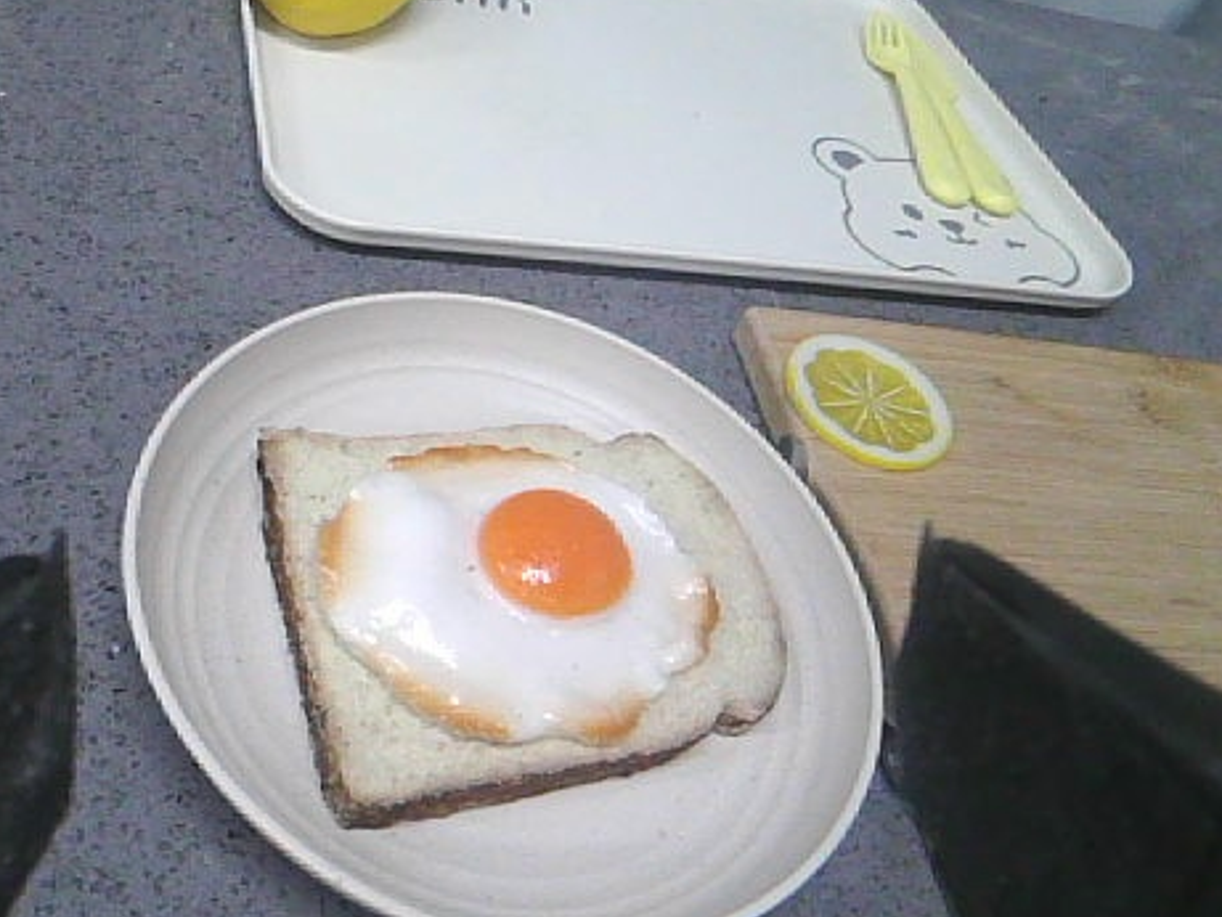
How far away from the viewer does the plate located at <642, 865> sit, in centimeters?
That's 30.6cm.
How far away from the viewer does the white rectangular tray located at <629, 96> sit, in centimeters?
That's 58.0cm.
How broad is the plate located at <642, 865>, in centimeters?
About 19.3cm.
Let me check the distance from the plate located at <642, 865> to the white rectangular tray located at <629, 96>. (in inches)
14.1in or so.
